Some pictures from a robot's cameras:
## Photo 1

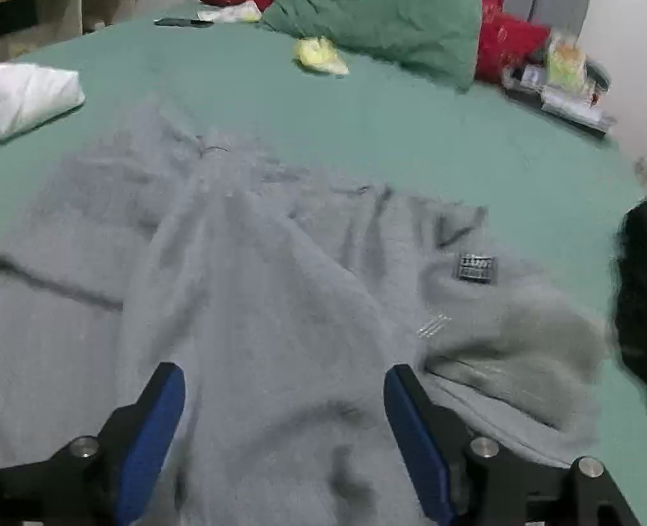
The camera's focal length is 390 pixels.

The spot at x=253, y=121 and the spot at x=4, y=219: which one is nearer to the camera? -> spot at x=4, y=219
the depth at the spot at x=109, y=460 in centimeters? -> 6.3
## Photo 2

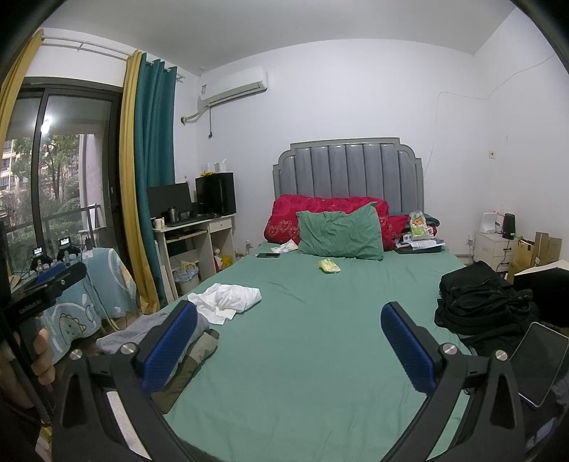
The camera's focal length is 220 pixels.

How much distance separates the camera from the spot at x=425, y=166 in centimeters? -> 169.6
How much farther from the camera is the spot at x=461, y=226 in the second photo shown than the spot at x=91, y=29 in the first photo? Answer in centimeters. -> 36.6
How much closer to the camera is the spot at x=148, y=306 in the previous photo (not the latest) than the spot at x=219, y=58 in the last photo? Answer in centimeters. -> 174.1
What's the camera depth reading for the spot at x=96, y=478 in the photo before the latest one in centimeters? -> 6.0
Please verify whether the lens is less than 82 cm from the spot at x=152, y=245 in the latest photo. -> nope
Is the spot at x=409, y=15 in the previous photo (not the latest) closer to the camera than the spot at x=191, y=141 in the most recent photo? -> yep
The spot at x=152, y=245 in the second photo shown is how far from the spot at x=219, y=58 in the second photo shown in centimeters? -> 238.0
